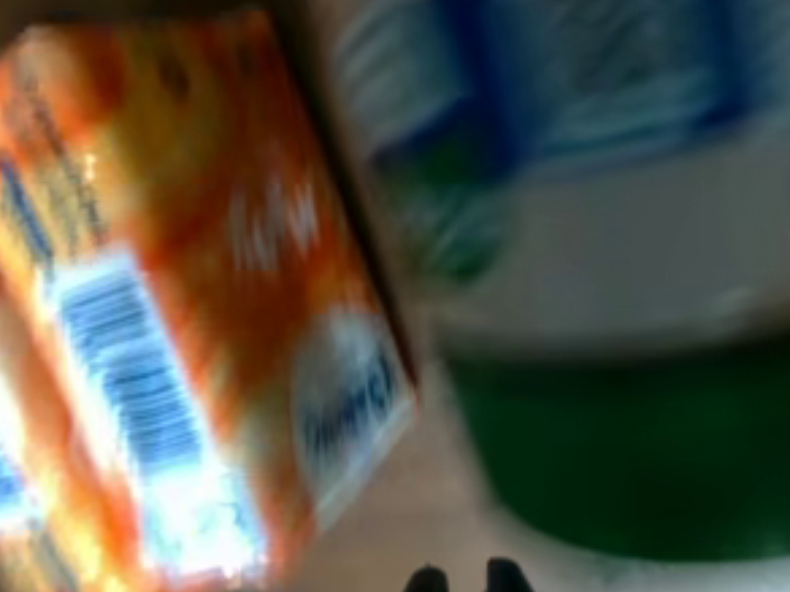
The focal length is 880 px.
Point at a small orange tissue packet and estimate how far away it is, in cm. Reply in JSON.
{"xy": [123, 136], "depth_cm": 10.5}
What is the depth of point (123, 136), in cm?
10.5
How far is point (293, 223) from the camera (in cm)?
13.1
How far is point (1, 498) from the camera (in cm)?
12.8
